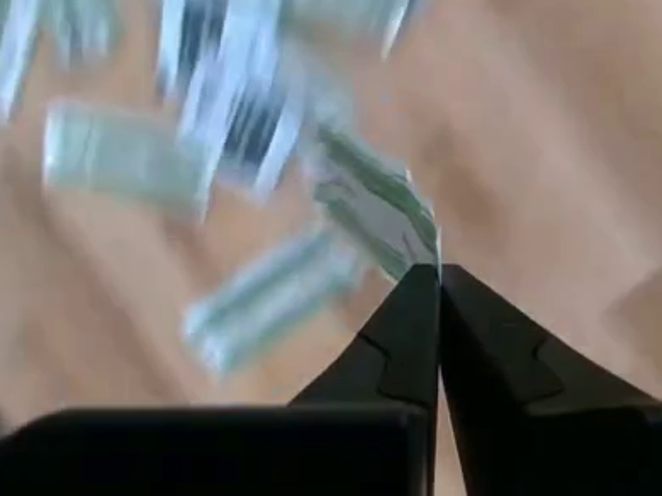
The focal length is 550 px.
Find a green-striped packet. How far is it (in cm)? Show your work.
Position in the image: (309, 269)
Opposite edges: (248, 265), (292, 329)
Apparent size = √((292 − 248)² + (329 − 265)²) = 78 px
Actual size ≈ 3.7 cm
Distance from the camera = focal length × actual size ÷ apparent size = 550 × 3.7 ÷ 78 = 26.1 cm
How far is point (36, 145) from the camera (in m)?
0.27
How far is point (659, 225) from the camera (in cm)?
23.5
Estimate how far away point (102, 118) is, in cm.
26.3
